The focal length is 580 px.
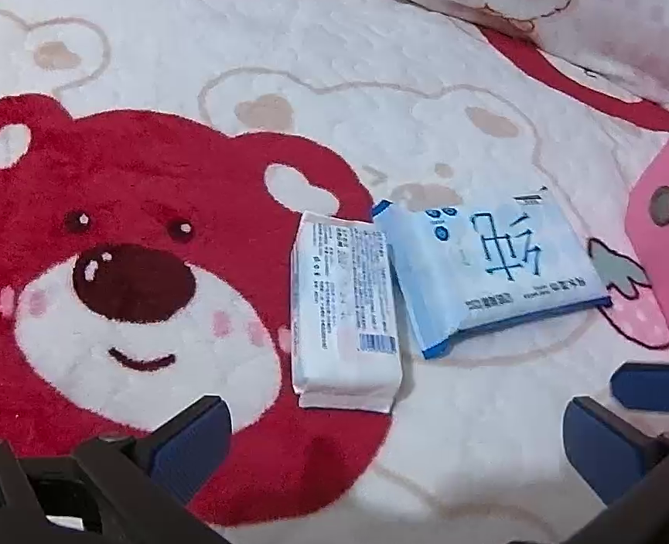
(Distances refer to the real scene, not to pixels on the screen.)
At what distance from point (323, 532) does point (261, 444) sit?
41 mm

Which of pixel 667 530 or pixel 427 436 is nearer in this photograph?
pixel 667 530

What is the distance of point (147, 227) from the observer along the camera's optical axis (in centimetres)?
25.7

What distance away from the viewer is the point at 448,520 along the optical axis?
0.693 ft

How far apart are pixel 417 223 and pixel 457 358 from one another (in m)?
0.068

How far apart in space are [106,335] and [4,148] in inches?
5.02

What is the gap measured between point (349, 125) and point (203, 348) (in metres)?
0.169

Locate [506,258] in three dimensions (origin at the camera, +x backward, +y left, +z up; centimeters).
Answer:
(-28.3, -8.7, 0.7)

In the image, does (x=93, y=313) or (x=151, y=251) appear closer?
(x=93, y=313)

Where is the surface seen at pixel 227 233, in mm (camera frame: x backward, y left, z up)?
(-269, 50, 18)

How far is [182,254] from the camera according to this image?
0.834ft

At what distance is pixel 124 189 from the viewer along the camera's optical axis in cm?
26.6

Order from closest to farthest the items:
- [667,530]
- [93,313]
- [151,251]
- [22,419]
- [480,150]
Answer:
[667,530], [22,419], [93,313], [151,251], [480,150]

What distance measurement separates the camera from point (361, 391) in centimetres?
22.8

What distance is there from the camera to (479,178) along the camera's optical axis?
1.113 ft

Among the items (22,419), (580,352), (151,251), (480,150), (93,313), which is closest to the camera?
(22,419)

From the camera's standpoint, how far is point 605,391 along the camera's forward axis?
26.8cm

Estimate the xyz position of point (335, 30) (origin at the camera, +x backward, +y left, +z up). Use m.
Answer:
(-0.385, 0.002, 0.170)

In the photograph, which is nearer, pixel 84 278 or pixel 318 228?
pixel 84 278

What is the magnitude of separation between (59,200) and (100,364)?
0.089m

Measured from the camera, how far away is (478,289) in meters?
0.266

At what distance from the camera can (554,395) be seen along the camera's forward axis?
26.1 cm

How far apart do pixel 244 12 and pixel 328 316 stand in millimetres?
244
